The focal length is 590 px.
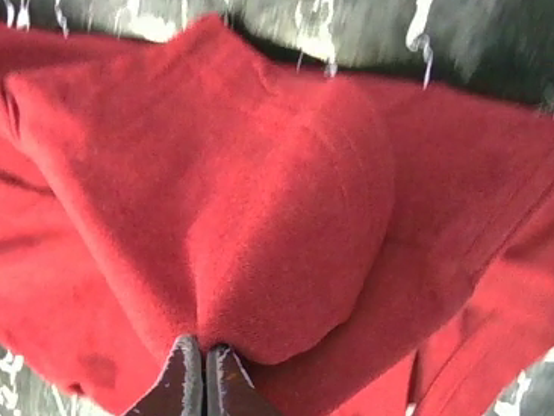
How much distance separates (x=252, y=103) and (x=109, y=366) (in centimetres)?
19.5

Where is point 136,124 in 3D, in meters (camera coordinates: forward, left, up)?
(0.245, 0.058, 0.034)

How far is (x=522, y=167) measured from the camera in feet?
0.702

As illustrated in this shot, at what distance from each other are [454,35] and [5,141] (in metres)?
0.261

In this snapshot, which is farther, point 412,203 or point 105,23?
point 105,23

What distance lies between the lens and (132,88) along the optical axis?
0.848 ft

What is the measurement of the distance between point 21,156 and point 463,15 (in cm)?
25.5

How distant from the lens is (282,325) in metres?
0.149

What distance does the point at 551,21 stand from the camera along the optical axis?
216 millimetres

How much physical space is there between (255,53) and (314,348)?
14.5cm

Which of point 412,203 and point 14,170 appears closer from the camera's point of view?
point 412,203

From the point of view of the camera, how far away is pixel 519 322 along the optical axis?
24.1 centimetres

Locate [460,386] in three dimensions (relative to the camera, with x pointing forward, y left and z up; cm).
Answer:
(25.7, -7.9, -7.7)

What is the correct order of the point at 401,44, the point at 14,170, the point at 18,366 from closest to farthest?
the point at 401,44
the point at 14,170
the point at 18,366

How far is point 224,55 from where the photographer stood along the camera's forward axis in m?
0.261

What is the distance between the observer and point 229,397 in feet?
0.320

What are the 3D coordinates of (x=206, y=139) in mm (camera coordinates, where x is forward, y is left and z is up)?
(241, 29, 27)

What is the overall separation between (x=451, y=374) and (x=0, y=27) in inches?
11.29

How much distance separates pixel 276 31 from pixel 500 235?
124mm

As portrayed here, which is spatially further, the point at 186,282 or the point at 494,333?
the point at 494,333

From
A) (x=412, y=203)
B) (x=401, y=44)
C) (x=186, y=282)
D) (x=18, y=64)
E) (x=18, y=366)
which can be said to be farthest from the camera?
(x=18, y=366)

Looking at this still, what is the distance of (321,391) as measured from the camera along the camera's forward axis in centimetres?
15.8

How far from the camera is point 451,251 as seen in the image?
211mm
